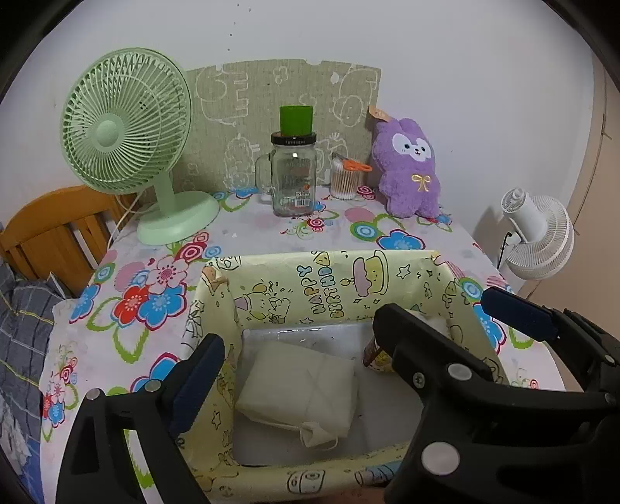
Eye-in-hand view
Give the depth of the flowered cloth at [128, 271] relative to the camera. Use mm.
296
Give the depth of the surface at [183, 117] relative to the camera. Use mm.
219
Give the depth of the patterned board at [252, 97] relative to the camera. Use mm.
365
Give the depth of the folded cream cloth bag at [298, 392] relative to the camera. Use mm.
163
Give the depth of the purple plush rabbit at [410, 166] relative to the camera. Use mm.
388
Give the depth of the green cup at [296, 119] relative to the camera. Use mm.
304
